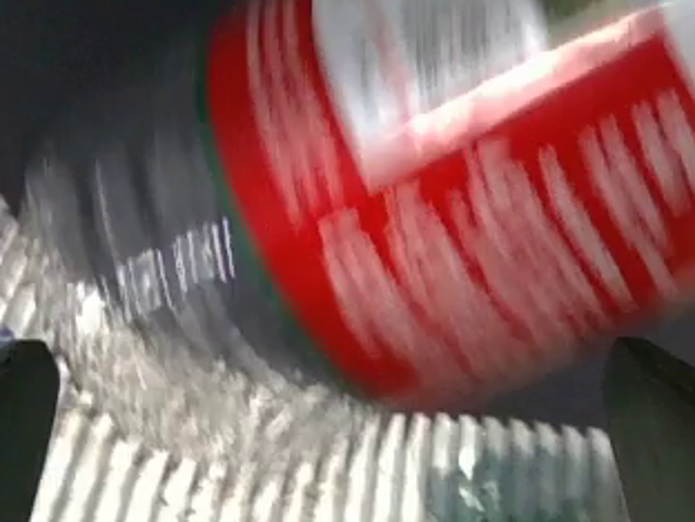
how far past pixel x=680, y=400 is pixel x=317, y=471, depth-wise
(Unit: centimetres) Leave out the unit.
33.9

how far past pixel x=656, y=447 is pixel x=399, y=460, depth-wise
(Unit: centimetres) Leave out the unit.
30.0

distance camera pixel x=669, y=427
(Unit: centimetres) Leave out the unit.
11.8

Not the pixel distance, the real one: how far is pixel x=399, y=460 from pixel x=317, y=471? (Unit: centimetres) Leave out the unit.
4.7

Find the distance between pixel x=680, y=400 and pixel x=669, y=427. (Unit: centimetres) Leave out the unit.
0.6

